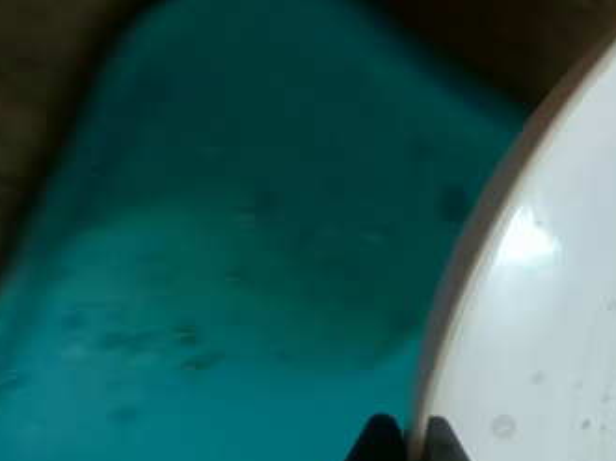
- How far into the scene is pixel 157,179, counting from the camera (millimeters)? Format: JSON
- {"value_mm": 186}
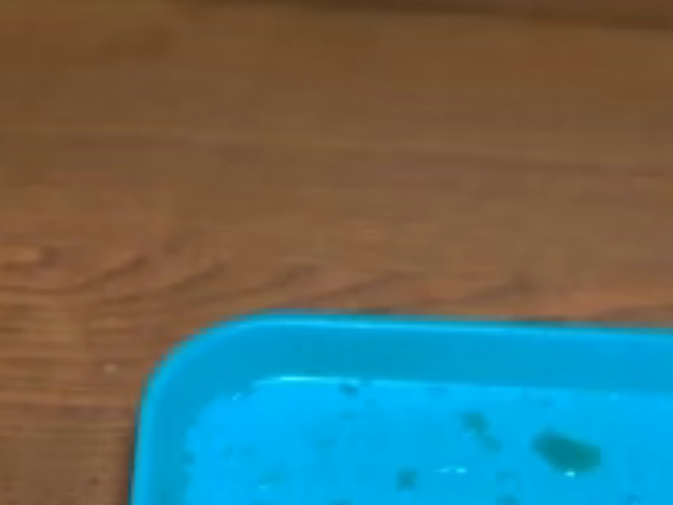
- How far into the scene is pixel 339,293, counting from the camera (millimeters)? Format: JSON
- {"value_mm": 383}
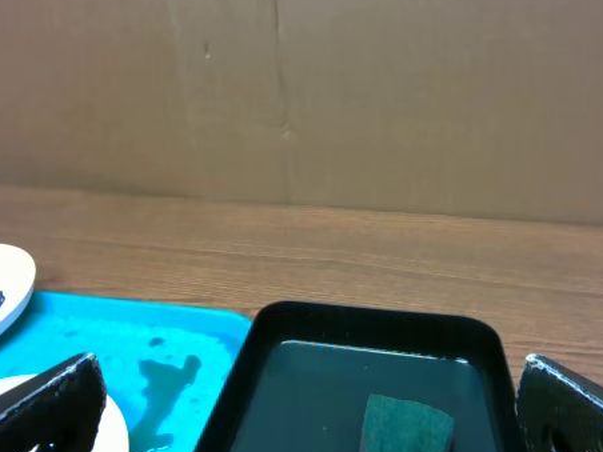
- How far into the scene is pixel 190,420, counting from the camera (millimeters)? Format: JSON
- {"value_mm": 309}
